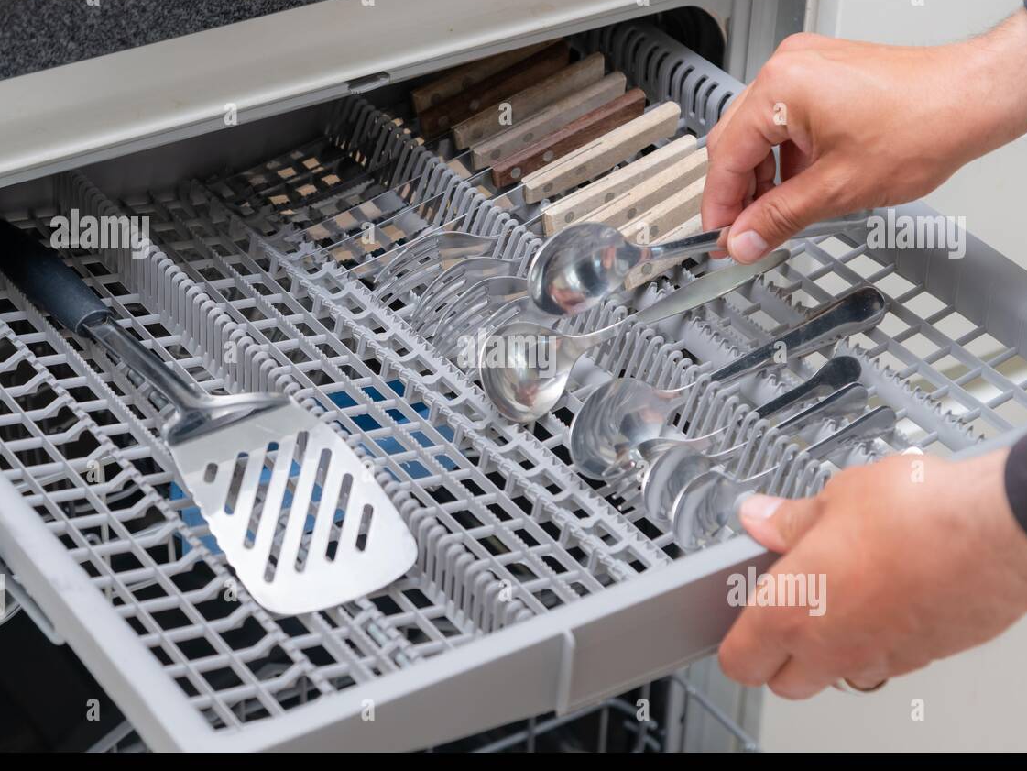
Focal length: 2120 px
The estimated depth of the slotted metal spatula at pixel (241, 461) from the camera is 103.2 cm.
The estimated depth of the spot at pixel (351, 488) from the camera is 102.0 cm.
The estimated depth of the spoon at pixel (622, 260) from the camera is 113.3 cm.
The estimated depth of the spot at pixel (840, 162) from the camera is 113.6 cm.
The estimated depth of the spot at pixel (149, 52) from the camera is 106.8 cm.
